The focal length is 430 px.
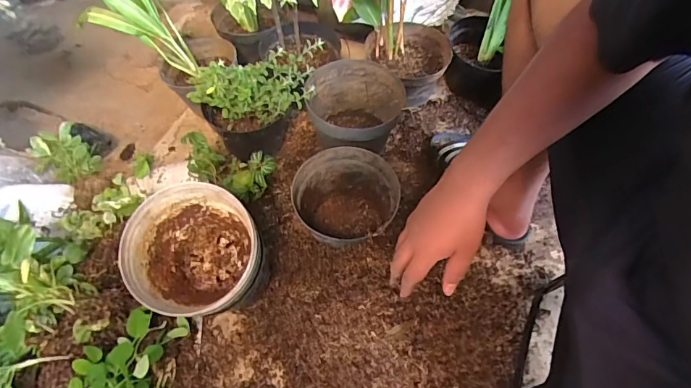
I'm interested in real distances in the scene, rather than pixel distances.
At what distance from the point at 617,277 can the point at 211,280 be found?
0.538m

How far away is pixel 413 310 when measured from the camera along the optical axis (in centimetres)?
60.0

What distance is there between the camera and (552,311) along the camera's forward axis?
2.382 feet

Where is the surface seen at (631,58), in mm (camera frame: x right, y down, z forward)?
(249, -118, 375)

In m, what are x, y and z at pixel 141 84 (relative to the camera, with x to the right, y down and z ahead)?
(-0.514, -0.277, 1.091)

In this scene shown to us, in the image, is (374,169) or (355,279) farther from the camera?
(374,169)

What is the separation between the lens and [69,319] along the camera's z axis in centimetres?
69.1

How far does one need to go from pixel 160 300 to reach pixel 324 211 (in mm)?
331

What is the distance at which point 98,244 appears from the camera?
0.831 meters

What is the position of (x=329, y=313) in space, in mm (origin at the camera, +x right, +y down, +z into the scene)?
(-24, 175, 631)

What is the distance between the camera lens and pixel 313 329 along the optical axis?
0.657 m

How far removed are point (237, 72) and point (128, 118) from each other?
396 mm

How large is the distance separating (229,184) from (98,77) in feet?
2.175

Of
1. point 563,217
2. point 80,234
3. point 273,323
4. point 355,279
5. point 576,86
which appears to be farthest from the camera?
point 80,234

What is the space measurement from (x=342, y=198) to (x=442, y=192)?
13.91 inches

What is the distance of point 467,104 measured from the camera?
3.205ft

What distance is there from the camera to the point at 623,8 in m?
0.360

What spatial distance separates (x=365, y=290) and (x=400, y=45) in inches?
24.25

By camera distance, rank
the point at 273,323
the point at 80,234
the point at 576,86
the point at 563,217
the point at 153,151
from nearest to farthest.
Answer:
the point at 576,86 → the point at 563,217 → the point at 273,323 → the point at 80,234 → the point at 153,151

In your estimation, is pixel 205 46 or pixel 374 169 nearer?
pixel 374 169

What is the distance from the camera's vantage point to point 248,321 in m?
0.726

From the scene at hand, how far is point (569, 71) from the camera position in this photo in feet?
1.428

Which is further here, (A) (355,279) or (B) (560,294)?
(B) (560,294)
